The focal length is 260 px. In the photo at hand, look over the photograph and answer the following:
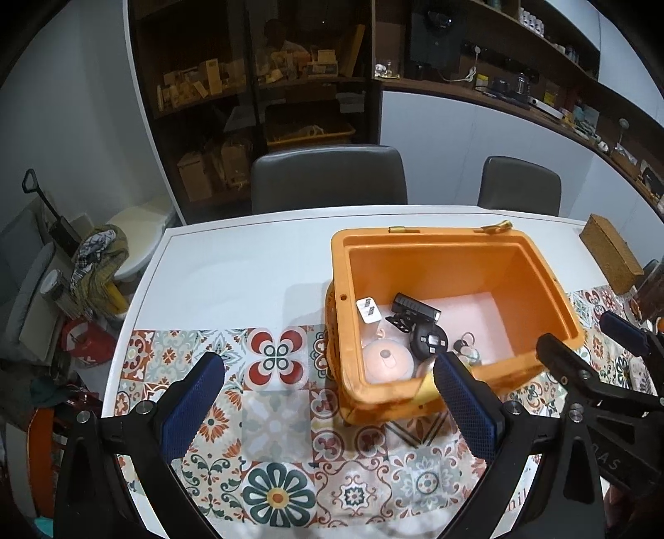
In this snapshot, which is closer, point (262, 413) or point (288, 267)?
point (262, 413)

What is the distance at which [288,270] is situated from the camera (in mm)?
454

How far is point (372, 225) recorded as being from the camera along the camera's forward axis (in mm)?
530

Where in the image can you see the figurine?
[467,350]

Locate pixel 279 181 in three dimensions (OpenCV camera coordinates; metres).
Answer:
(-0.114, -0.234, 0.556)

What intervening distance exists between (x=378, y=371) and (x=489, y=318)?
0.718 ft

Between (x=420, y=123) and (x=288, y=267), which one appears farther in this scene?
(x=420, y=123)

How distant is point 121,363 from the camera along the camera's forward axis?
0.328m

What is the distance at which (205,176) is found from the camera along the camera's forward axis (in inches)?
37.67

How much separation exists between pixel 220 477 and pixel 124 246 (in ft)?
3.560

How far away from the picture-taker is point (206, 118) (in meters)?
1.019

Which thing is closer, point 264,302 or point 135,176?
point 264,302

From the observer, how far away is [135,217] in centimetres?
108.0

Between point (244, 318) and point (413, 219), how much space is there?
0.411 m

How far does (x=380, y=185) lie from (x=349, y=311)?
0.464m

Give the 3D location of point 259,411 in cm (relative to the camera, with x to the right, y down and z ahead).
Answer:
(-9.2, 17.2, 29.8)

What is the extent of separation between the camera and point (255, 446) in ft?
0.874

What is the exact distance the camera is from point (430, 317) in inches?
13.13
